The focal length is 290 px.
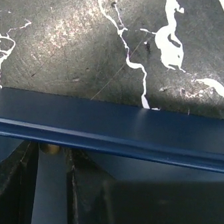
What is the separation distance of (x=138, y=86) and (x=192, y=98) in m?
0.026

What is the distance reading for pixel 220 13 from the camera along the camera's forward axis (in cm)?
13.9

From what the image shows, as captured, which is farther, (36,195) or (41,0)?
(36,195)

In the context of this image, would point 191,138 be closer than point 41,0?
Yes

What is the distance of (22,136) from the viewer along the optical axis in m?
0.092

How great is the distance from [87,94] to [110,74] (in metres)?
0.015

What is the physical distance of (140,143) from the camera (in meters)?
0.095

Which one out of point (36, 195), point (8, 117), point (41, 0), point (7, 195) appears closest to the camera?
point (7, 195)

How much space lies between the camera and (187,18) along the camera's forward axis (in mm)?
140

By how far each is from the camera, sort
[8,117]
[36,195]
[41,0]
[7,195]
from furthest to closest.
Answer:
[36,195], [41,0], [8,117], [7,195]

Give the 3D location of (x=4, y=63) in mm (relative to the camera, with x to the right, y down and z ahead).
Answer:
(-56, -26, 144)

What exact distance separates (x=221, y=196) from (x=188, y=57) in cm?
11.6

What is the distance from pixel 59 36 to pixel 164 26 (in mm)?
50

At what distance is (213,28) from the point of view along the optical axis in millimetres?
141

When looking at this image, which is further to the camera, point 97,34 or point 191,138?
point 97,34

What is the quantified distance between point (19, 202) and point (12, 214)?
0.043 ft

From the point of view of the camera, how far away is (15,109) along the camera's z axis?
0.108 meters

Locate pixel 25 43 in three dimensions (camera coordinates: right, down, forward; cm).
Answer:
(-4.4, -3.5, 14.2)

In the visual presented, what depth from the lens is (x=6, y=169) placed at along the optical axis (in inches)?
3.69

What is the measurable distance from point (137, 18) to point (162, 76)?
3.0cm

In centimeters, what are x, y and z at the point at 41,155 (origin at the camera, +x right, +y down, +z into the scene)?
(-3.9, 2.4, 15.4)

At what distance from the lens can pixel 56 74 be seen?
14.6 centimetres

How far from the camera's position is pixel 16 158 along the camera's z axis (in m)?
0.107
